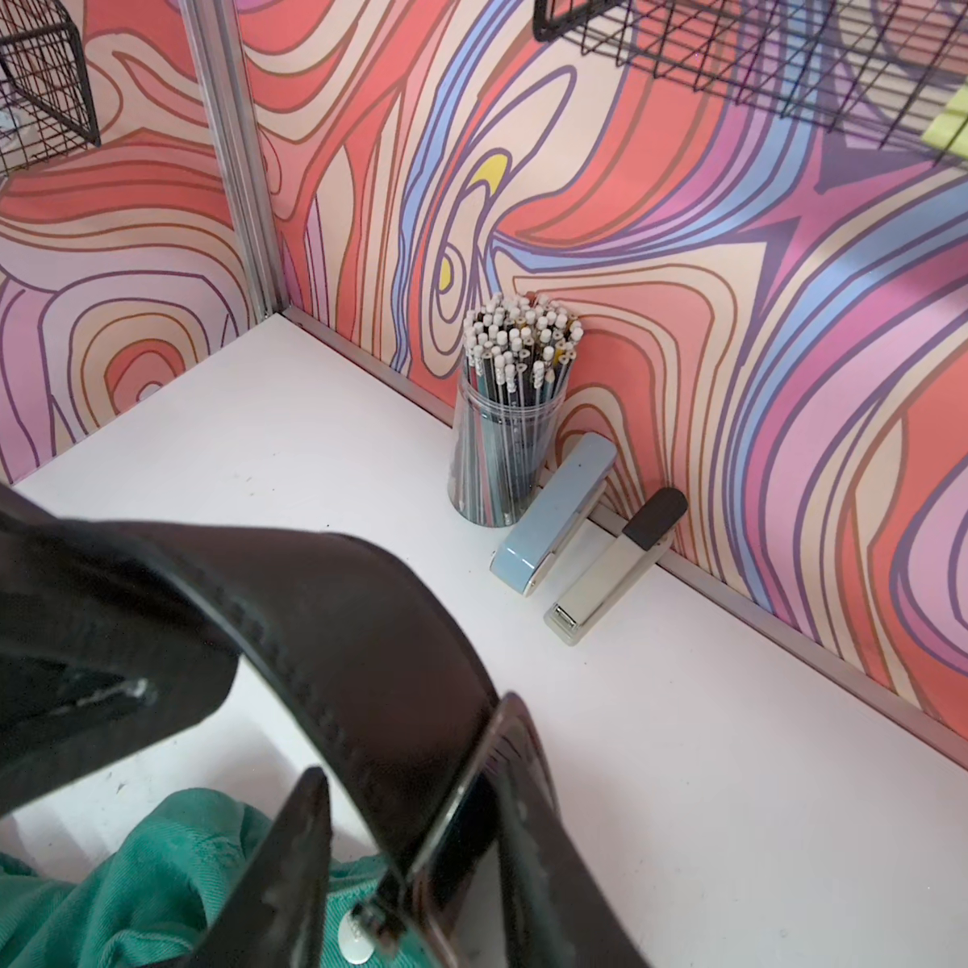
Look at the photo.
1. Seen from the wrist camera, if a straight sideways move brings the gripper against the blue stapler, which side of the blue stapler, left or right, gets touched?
Left.
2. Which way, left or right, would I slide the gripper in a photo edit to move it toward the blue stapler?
Right.
